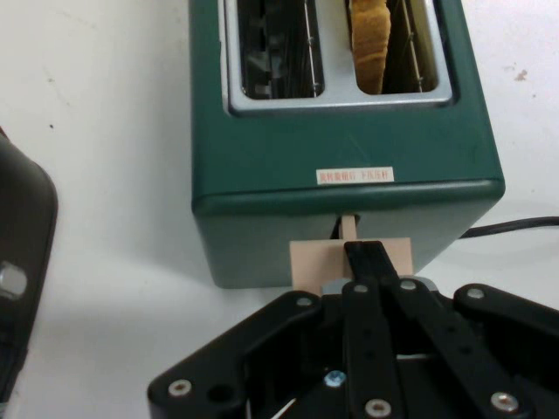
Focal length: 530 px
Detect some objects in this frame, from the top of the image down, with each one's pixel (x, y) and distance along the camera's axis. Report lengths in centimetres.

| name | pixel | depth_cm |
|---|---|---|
| bread slice | [370, 19] | 20.9 |
| green toaster | [286, 141] | 20.6 |
| black plastic object | [28, 196] | 31.5 |
| black plastic object | [535, 223] | 35.8 |
| black plastic object | [389, 346] | 11.4 |

